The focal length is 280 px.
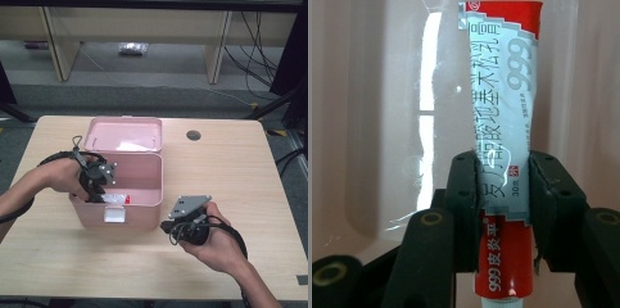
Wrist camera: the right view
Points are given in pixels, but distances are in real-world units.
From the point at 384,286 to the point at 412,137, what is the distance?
127mm

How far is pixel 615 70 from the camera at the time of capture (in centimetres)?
16.6

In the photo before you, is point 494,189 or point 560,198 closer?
point 560,198

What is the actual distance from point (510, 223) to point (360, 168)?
12.7 centimetres

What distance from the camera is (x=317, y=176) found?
0.170 metres

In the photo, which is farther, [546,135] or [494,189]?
[546,135]

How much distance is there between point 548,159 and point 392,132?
11.8 cm

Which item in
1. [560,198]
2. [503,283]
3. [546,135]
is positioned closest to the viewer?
[560,198]

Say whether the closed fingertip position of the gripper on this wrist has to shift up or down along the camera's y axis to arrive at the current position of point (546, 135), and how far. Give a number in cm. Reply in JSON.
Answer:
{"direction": "up", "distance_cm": 1.9}

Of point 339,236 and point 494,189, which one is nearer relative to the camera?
point 494,189

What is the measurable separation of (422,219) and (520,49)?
0.062 metres

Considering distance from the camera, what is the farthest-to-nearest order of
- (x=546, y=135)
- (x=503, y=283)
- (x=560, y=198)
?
(x=546, y=135)
(x=503, y=283)
(x=560, y=198)

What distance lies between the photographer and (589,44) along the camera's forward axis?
167 mm

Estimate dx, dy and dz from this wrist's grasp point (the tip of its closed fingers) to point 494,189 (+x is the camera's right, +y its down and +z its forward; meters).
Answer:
(-0.005, 0.005, -0.016)

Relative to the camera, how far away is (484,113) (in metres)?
0.096

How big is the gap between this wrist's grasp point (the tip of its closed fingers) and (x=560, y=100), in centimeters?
8.4

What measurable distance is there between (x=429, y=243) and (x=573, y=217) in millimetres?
39

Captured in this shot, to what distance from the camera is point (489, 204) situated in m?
0.096

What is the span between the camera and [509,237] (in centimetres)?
9.6

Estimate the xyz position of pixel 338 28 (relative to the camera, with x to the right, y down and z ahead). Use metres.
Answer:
(-0.081, -0.079, 0.180)

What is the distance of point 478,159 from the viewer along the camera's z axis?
9.8 cm

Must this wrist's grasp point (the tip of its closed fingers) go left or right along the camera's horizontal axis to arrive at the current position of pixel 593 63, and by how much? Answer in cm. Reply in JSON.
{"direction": "right", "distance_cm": 6.3}

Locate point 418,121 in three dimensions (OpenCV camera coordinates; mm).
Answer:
(-30, -21, 182)

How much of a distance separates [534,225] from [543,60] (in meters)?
0.117

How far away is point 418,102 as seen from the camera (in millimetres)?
181

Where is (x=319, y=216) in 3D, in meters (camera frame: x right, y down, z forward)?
(-0.088, 0.038, 0.171)

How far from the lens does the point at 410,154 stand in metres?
0.185
